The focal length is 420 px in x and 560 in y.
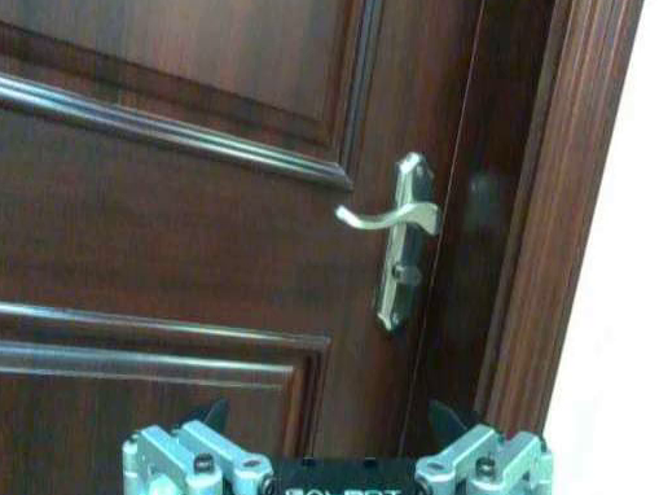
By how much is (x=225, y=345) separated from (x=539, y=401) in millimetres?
318

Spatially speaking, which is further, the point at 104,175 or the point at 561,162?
the point at 561,162

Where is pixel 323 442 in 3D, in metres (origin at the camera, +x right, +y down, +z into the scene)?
(-0.008, 0.171, 0.486)

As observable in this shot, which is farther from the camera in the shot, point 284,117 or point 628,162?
point 628,162

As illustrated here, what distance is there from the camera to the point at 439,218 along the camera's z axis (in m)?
0.481

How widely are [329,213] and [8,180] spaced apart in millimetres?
287

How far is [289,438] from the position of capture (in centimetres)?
47.0

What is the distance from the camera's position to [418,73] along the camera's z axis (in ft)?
1.513

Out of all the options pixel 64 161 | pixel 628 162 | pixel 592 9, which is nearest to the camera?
pixel 64 161

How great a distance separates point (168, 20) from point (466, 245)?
337 millimetres

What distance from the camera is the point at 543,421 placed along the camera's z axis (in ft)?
1.406

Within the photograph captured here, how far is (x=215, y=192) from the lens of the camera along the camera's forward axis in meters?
0.396

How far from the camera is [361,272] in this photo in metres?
0.469

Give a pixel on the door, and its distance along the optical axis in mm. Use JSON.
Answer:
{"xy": [121, 214], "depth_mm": 367}

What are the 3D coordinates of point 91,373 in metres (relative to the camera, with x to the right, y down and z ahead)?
(-0.222, 0.088, 0.376)

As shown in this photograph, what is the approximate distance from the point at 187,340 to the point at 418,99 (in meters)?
0.309

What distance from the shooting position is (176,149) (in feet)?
1.239

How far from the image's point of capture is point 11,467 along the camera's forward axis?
14.24 inches
